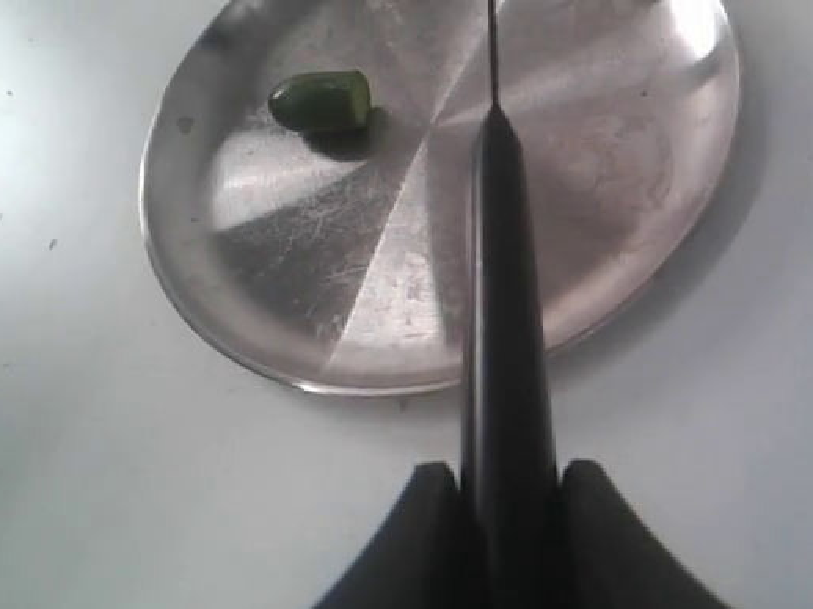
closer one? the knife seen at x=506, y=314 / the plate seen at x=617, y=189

knife

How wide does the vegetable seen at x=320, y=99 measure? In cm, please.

2.7

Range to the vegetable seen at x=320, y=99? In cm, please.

34.0

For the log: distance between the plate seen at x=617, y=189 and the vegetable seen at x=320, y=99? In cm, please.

13.6

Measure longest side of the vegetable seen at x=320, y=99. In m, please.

0.046

